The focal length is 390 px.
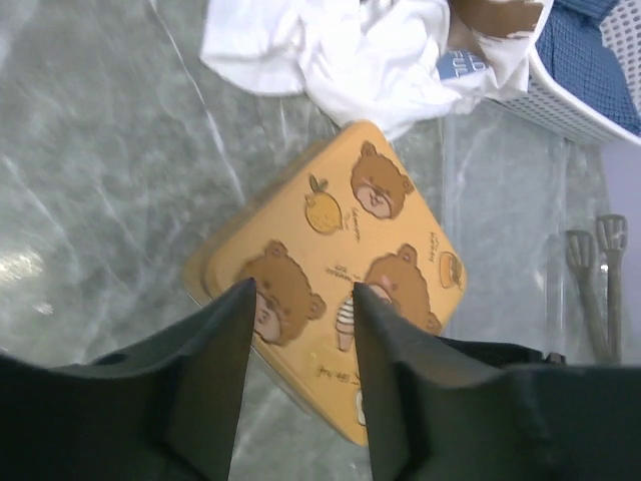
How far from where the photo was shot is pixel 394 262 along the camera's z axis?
0.31 metres

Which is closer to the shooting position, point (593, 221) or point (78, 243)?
point (78, 243)

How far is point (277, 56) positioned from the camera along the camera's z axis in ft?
1.02

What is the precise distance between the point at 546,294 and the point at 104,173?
54.6cm

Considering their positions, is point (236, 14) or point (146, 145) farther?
point (236, 14)

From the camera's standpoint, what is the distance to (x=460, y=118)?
1.487 ft

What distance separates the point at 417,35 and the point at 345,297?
25.4 cm

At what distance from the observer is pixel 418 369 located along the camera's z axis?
68 millimetres

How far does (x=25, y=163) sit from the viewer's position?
23.6 centimetres

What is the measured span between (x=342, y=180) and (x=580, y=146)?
0.52 metres

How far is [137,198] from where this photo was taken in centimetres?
26.9

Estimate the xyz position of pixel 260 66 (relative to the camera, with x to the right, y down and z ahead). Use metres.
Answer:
(-0.046, -0.141, 0.311)

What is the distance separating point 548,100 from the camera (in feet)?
1.46

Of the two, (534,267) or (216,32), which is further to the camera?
(534,267)

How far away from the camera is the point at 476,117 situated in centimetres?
47.0

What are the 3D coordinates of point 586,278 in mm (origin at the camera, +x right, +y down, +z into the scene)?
(412, 54, 598)

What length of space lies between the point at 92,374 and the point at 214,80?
11.17 inches
